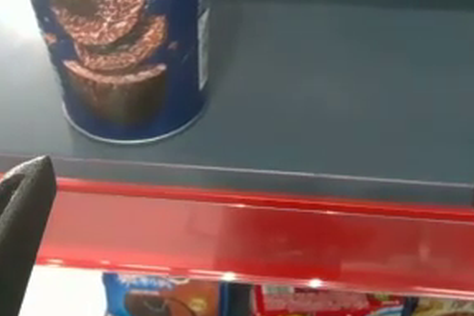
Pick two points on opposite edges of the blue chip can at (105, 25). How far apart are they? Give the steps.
Physical size ≈ 6.2 cm
Edge pixels: (38, 25), (207, 25)
Size in pixels = 207 - 38 = 169 px
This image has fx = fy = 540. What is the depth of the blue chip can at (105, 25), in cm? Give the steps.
Distance = focal length * physical size / size in pixels = 540 * 6.2 / 169 = 19.8 cm
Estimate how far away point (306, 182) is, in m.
0.211
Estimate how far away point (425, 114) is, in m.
0.235
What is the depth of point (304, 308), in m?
0.524
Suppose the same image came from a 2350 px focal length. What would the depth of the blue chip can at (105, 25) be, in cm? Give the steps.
Distance = focal length * physical size / size in pixels = 2350 * 6.2 / 169 = 86.2 cm
